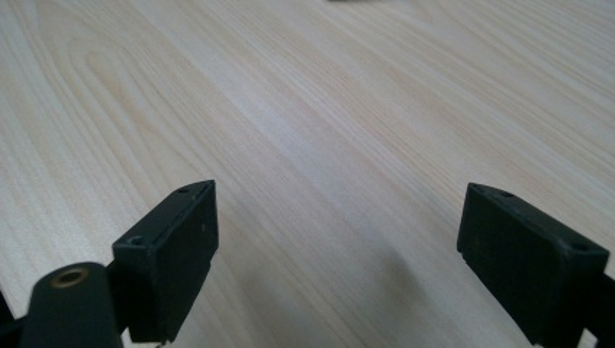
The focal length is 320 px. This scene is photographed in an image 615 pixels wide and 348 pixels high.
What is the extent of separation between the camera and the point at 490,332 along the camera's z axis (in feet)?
0.36

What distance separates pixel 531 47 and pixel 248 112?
0.17 m

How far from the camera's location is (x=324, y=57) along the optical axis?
168 mm

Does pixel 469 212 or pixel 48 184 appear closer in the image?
pixel 469 212

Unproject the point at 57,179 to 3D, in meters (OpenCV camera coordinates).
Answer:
(-0.102, 0.002, 0.128)

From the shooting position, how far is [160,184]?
129 mm

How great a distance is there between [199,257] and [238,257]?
0.04m

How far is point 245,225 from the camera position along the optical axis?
0.406ft

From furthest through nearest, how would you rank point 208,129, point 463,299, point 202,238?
point 208,129 → point 463,299 → point 202,238

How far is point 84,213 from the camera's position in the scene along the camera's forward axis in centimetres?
12.2

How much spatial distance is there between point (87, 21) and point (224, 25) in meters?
0.07

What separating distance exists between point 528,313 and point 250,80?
0.462ft

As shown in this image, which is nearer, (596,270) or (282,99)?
(596,270)

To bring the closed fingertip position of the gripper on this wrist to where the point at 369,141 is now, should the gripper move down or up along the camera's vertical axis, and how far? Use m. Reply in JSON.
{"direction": "up", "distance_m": 0.021}

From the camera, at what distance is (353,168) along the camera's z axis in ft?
0.45

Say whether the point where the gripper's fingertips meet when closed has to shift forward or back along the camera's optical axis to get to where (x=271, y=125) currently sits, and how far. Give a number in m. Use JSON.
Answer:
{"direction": "forward", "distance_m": 0.034}

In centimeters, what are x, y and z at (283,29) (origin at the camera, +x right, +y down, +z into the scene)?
(-1.3, -8.1, 17.6)

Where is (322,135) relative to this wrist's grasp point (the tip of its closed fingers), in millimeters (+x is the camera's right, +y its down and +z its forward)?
(-2, -24, 33)

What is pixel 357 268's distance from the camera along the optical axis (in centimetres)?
11.9

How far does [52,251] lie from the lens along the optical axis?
0.12 m

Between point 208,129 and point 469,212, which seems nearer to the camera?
point 469,212

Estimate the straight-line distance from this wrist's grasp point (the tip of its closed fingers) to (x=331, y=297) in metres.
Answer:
0.04

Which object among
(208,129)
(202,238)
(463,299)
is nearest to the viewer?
(202,238)

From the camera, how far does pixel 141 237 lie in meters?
0.07

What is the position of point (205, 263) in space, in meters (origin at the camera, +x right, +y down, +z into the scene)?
(-0.028, 0.024, 0.085)

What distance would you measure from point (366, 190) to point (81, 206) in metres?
0.11

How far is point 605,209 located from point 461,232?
0.10m
